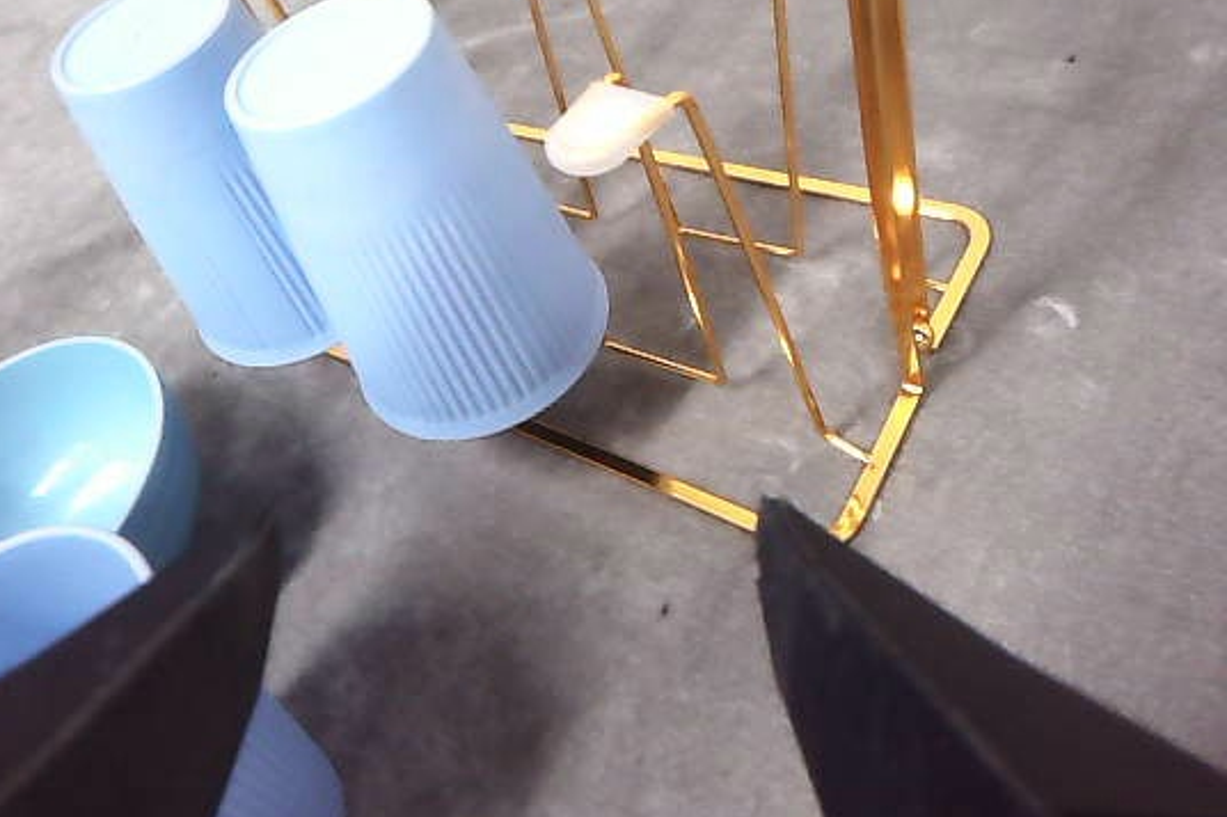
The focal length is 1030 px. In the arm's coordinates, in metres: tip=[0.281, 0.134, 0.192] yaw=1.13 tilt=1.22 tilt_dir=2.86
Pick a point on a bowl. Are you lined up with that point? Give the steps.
Bowl: pixel (10, 472)
Where the gripper would land if it went straight down: below the picture
Gap right in the picture ≈ -0.246 m
Gap up in the picture ≈ 0.156 m
Picture right, in the arm's axes = (cos(yaw), sin(yaw)) = (cos(1.13), sin(1.13)) = (0.427, 0.904)
Picture up, in the arm's axes = (-sin(yaw), cos(yaw)) = (-0.904, 0.427)
Move = gap right × picture right + gap up × picture up = -0.246 × (0.427, 0.904) + 0.156 × (-0.904, 0.427) = (-0.246, -0.156) m
Goal = tip + move = (0.281, 0.134) + (-0.246, -0.156) = (0.035, -0.022) m
Length of the move = √((-0.246)² + (-0.156)²) = 0.291 m
Lined up (within 0.02 m)? 0.291 ≥ 0.02, so no
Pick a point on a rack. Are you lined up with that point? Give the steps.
Rack: pixel (882, 88)
Where the gripper would land if it went straight down: below the picture
Gap right in the picture ≈ 0.067 m
Gap up in the picture ≈ 0.126 m
Picture right, in the arm's axes = (cos(yaw), sin(yaw)) = (cos(1.13), sin(1.13)) = (0.427, 0.904)
Picture up, in the arm's axes = (-sin(yaw), cos(yaw)) = (-0.904, 0.427)
Move = gap right × picture right + gap up × picture up = 0.067 × (0.427, 0.904) + 0.126 × (-0.904, 0.427) = (-0.085, 0.114) m
Goal = tip + move = (0.281, 0.134) + (-0.085, 0.114) = (0.196, 0.248) m
Length of the move = √((-0.085)² + 0.114²) = 0.142 m
Lined up (within 0.02 m)? 0.142 ≥ 0.02, so no
